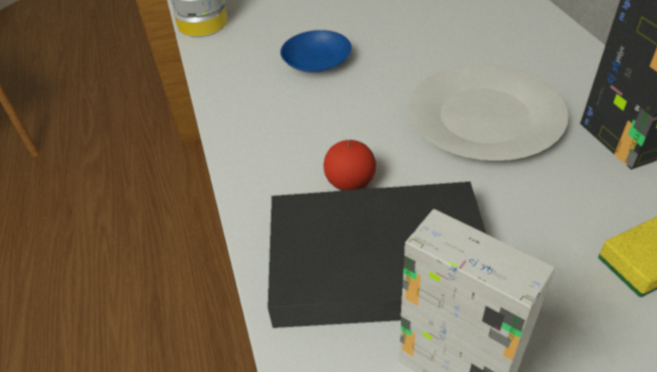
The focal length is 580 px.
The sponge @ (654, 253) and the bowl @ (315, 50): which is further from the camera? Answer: the bowl
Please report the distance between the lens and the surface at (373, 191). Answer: 0.628 m
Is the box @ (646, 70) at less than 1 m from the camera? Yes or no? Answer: yes
